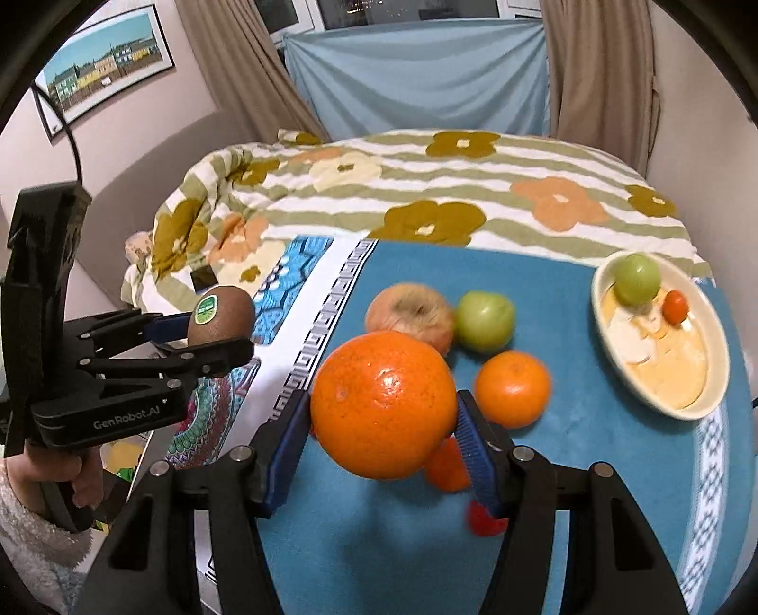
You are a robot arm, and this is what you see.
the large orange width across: 0.05 metres.
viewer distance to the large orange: 0.09 metres.
